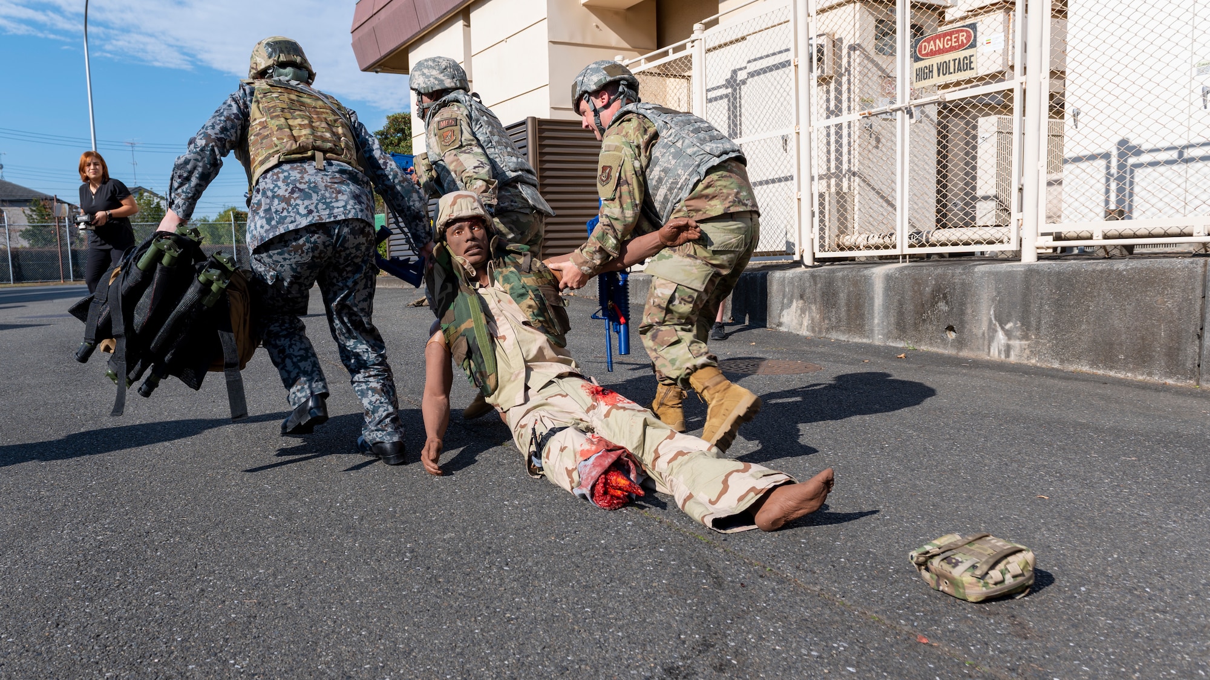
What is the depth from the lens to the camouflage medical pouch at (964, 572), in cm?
215.6
